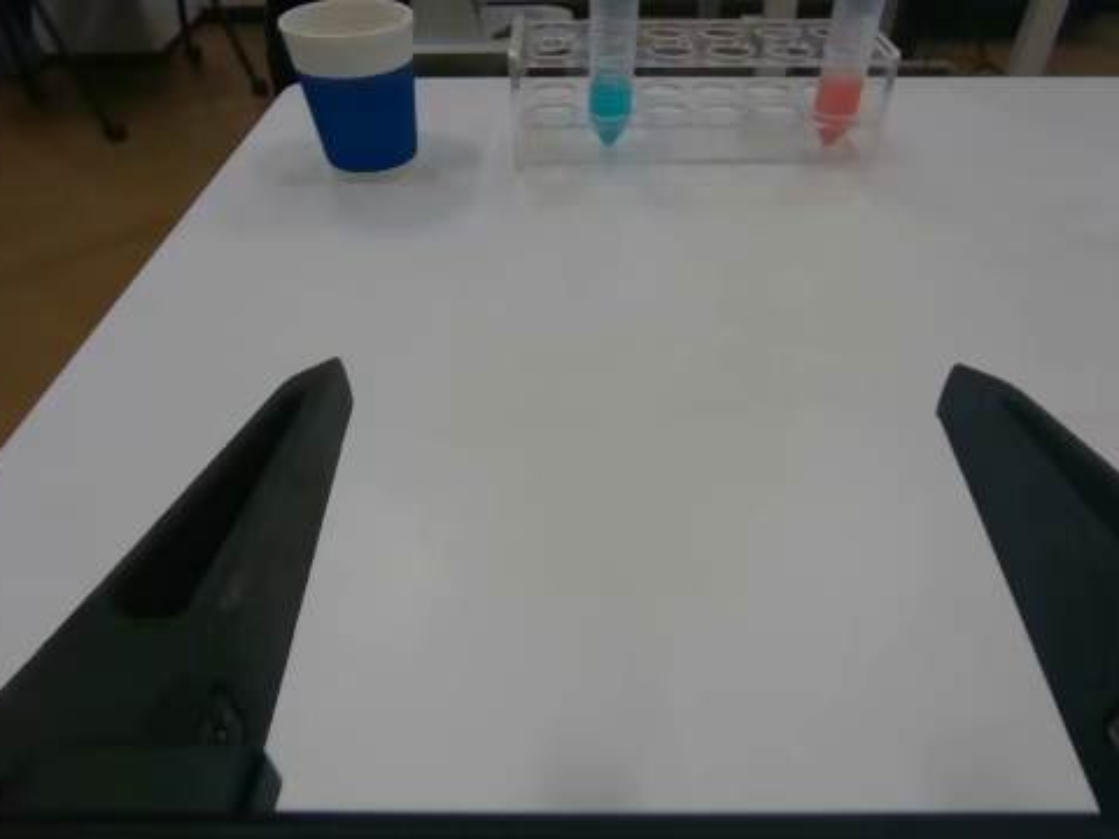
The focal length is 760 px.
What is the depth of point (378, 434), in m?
0.317
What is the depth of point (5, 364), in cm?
148.2
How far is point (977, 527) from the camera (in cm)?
28.2
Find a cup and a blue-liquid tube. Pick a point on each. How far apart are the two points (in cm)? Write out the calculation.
Cup: at (362, 120), depth ≈ 45.1 cm
Blue-liquid tube: at (611, 36), depth ≈ 44.9 cm
Difference across the image ≈ 15.8 cm
Depth difference = 45.1 - 44.9 = 0.2 cm
Straight-line distance = √(difference across the image² + depth difference²) = √(15.8² + 0.2²) = 15.8 cm
